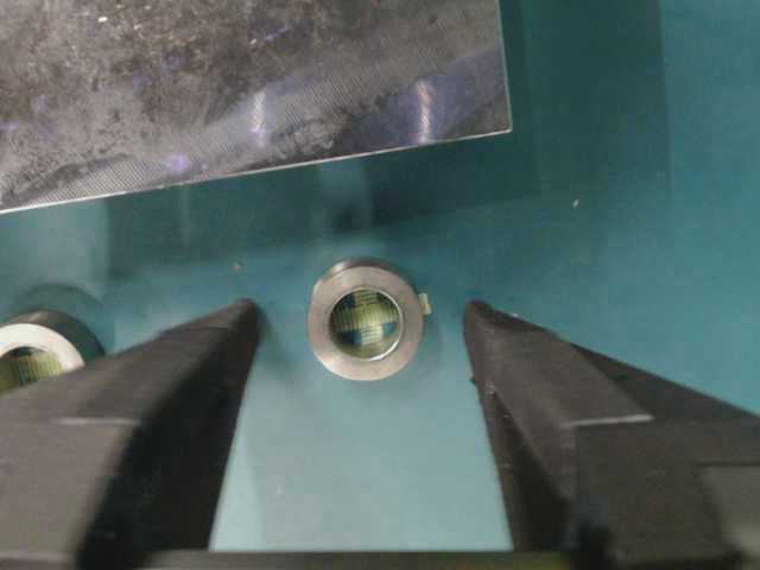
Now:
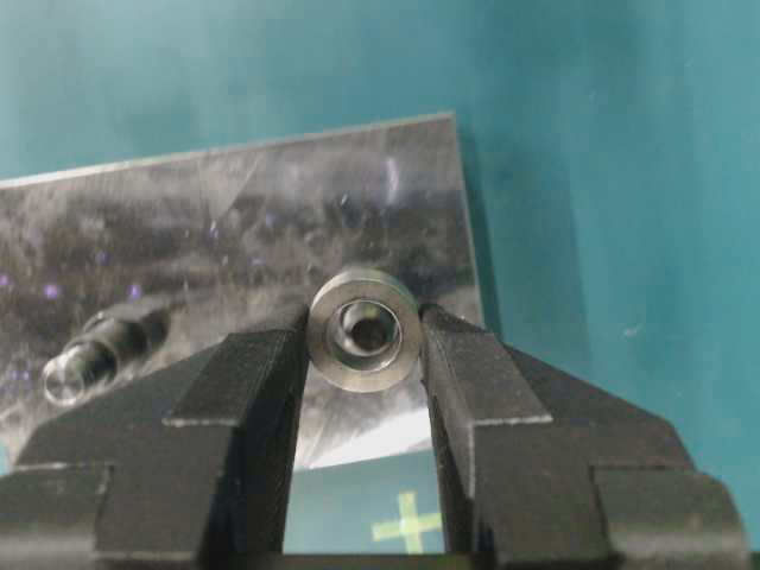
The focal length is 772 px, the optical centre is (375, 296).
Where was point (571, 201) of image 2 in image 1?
out of view
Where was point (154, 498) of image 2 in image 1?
on the gripper
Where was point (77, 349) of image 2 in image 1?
out of view
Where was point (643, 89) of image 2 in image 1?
out of view
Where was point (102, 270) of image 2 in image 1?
out of view
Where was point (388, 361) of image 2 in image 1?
moved
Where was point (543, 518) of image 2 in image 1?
on the gripper
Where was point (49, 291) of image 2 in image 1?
out of view
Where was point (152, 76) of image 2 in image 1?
out of view
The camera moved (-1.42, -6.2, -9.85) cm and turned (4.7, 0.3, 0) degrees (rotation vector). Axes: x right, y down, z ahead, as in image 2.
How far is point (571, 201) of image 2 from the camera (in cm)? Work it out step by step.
Same point in image 1: out of view, so can't triangulate
Depth by eye ≈ 25.4 cm
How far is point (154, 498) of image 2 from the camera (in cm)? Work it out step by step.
Same point in image 1: it moves with the camera, so can't triangulate
Depth by eye ≈ 7.5 cm
